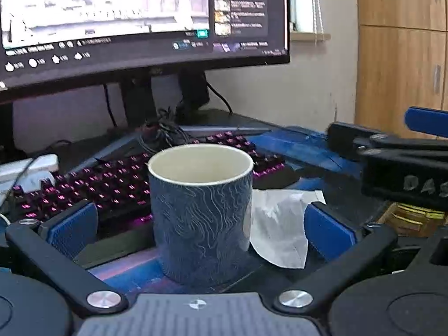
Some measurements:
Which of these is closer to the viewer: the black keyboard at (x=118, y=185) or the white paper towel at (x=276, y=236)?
the white paper towel
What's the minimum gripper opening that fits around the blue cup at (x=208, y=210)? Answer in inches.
approximately 3.0 inches
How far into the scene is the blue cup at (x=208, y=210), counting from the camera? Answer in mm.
approximately 226 millimetres
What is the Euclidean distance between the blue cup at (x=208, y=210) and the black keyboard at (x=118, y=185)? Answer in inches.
approximately 6.6 inches
